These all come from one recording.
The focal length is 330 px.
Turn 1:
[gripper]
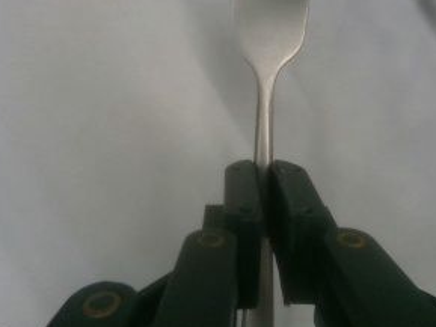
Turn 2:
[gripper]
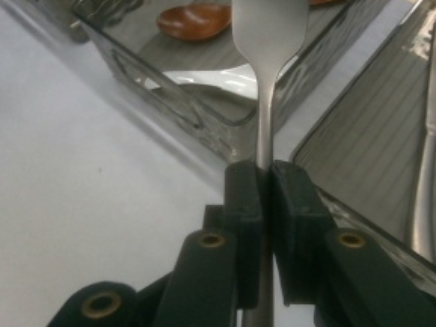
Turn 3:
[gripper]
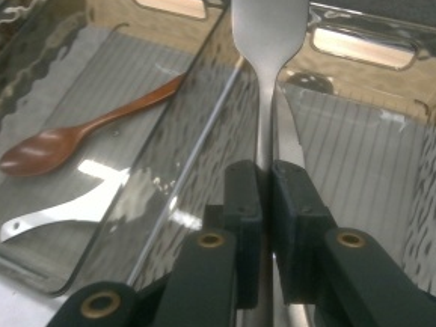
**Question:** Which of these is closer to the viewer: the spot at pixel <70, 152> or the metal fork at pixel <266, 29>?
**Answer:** The metal fork at pixel <266, 29>

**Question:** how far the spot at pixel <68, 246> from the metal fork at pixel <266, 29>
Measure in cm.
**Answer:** About 24.5 cm

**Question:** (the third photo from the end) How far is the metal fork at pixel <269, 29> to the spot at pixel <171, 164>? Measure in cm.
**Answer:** About 7.2 cm

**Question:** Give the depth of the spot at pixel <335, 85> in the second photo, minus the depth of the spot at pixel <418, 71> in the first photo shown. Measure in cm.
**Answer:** 14.0 cm

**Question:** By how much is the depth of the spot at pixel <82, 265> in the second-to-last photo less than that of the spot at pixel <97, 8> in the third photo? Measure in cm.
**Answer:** 10.8 cm

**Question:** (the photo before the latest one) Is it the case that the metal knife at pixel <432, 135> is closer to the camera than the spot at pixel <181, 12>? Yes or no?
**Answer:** Yes

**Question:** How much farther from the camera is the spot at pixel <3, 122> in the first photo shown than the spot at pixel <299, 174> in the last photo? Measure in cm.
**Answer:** 5.5 cm

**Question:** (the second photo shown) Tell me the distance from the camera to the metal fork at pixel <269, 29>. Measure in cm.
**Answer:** About 8.7 cm

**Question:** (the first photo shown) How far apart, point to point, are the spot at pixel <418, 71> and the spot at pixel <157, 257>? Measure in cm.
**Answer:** About 13.5 cm

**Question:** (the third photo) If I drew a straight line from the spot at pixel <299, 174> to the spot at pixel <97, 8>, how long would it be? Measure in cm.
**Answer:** About 34.1 cm

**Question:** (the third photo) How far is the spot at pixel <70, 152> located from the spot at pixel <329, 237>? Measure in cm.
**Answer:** About 27.0 cm

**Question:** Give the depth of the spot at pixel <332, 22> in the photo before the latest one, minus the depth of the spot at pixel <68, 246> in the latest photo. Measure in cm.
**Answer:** -5.9 cm

